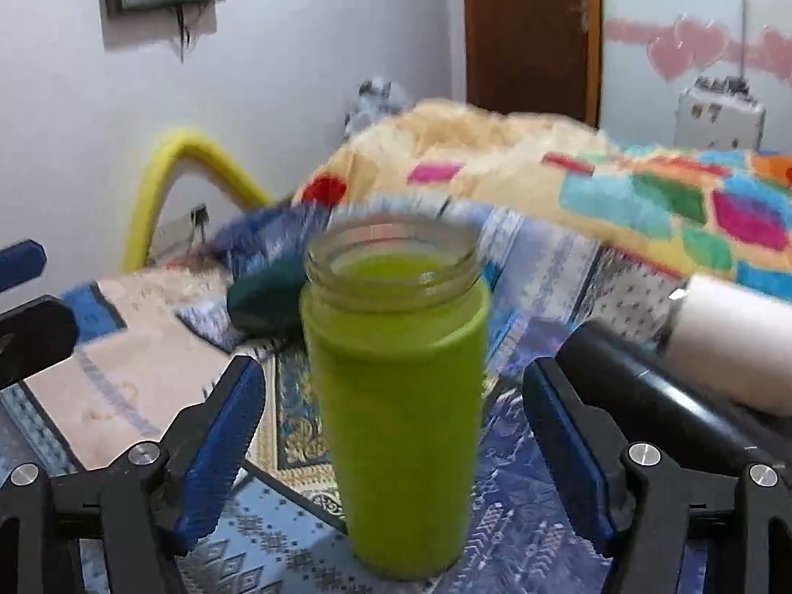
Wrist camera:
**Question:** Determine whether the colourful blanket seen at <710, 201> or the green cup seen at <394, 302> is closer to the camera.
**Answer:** the green cup

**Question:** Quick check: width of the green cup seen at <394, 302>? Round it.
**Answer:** roughly 6 cm

